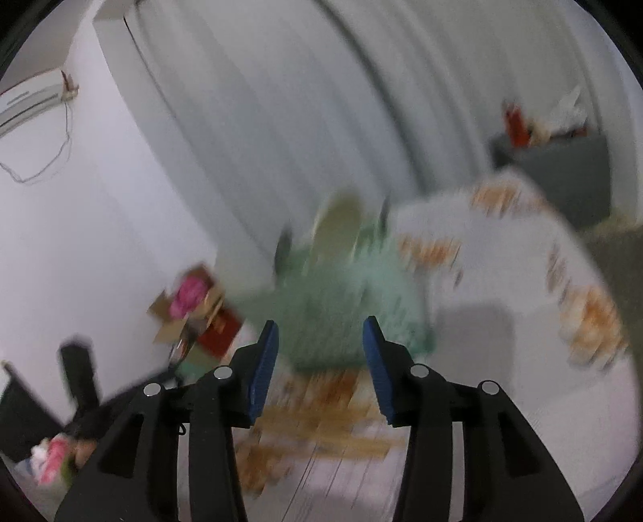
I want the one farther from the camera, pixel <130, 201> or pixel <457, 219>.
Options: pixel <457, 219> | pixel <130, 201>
pixel <130, 201>
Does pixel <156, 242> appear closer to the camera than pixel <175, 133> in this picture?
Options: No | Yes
No
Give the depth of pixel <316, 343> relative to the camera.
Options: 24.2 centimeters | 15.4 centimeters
24.2 centimeters
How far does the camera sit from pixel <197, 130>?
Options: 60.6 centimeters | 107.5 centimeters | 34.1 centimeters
107.5 centimeters
